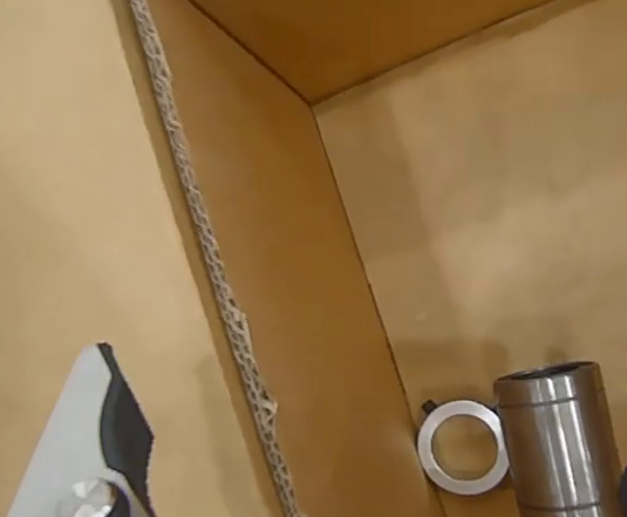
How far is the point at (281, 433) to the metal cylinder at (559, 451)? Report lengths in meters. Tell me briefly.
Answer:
About 0.129 m.
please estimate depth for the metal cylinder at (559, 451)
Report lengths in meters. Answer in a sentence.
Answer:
It's 0.223 m away.
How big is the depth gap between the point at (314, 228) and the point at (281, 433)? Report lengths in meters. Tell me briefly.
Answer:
0.091 m more distance.
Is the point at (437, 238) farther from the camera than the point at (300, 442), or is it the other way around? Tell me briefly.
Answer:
Farther: the point at (437, 238)
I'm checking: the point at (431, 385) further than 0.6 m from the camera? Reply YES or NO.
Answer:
NO
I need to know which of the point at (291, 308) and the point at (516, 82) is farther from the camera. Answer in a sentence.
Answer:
It would be the point at (516, 82).
